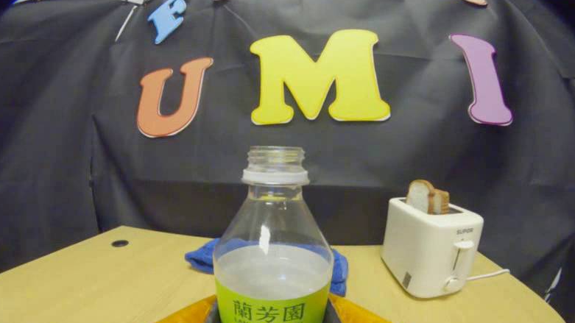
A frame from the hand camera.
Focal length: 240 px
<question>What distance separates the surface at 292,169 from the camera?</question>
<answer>11.0 centimeters</answer>
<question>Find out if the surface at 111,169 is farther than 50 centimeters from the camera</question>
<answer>Yep</answer>
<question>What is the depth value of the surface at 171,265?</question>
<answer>44.1 centimeters</answer>
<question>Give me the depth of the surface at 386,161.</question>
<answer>53.1 centimeters</answer>
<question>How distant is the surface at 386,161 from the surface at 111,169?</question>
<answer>100.3 centimeters</answer>
